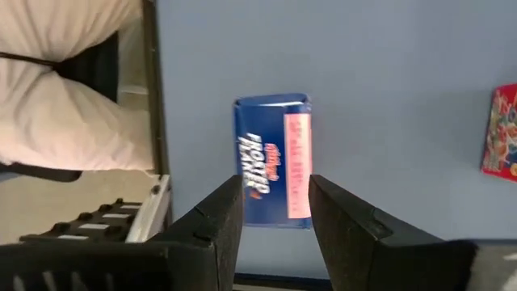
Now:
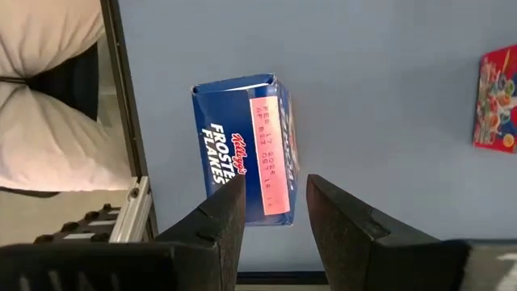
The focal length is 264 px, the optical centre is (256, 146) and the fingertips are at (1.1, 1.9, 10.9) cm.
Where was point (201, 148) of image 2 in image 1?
[236, 154]
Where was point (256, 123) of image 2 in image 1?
[289, 136]
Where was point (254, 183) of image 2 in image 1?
[282, 188]
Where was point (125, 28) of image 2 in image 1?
[162, 36]
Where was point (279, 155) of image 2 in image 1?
[307, 166]
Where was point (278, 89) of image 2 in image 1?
[309, 107]
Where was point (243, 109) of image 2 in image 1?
[278, 123]
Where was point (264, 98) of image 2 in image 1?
[298, 114]
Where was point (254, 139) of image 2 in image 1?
[285, 150]
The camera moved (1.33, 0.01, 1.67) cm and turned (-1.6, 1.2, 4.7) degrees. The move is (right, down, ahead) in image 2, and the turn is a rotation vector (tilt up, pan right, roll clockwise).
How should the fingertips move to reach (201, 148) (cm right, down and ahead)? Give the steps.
Same point in image 1: (236, 154)
Lens distortion: small
Corrected for the turn = (236, 154) rotated by (1.6, -1.2, -4.7) degrees = (231, 148)
Disparity in x = 231 - 201 = 30 px
Pixels from centre = 231 - 256 = -25 px
Depth = (focal length * move right - pixels from centre * move ahead) / disparity = (264 * 1.33 - (-25) * 1.67) / 30 = (351.12 - (-41.75)) / 30 = 392.87 / 30 = 13.1 cm
Right of the camera = (x - centre x) * depth / focal length = (201 - 256) * 13.1 / 264 = -2.7 cm
Down from the camera = (y - centre y) * depth / focal length = (148 - 146) * 13.1 / 264 = 0.1 cm
From the fingertips = (right, down, depth) - fingertips = (-2.7, 0.1, 13.1) - (1.1, 1.9, 10.9) = (-3.8, -1.8, 2.2) cm
Would closing now pinch that exact spot? no
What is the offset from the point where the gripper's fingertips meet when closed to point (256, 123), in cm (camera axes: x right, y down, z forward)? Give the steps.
Same point in image 1: (289, 136)
Lens distortion: small
Corrected for the turn = (289, 136) rotated by (1.6, -1.2, -4.7) degrees = (282, 126)
Disparity in x = 282 - 256 = 26 px
Pixels from centre = 282 - 256 = 26 px
Depth = (focal length * move right - pixels from centre * move ahead) / disparity = (264 * 1.33 - 26 * 1.67) / 26 = (351.12 - 43.42) / 26 = 307.7 / 26 = 11.8 cm
Right of the camera = (x - centre x) * depth / focal length = (256 - 256) * 11.8 / 264 = 0.0 cm
Down from the camera = (y - centre y) * depth / focal length = (123 - 146) * 11.8 / 264 = -1.0 cm
From the fingertips = (right, down, depth) - fingertips = (0.0, -1.0, 11.8) - (1.1, 1.9, 10.9) = (-1.1, -2.9, 0.9) cm
Would closing now pinch that exact spot? no
